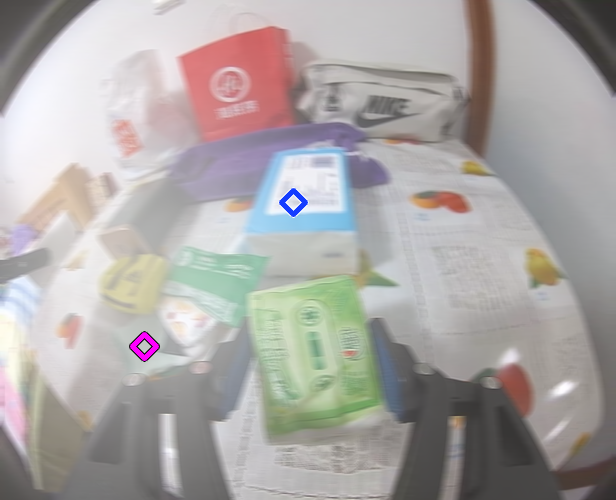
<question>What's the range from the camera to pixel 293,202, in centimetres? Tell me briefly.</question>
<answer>Approximately 19.7 cm.</answer>
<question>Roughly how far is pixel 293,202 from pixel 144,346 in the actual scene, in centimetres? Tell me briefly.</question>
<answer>Roughly 19.4 cm.</answer>
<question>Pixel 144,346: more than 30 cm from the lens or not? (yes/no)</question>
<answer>No.</answer>
